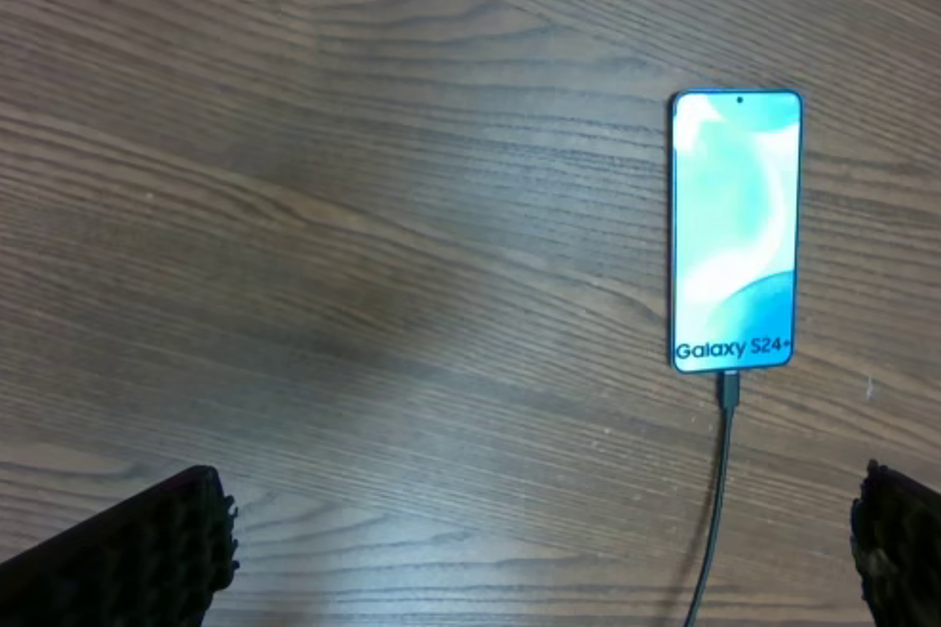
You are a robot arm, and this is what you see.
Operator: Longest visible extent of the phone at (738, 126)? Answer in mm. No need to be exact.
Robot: 157 millimetres.
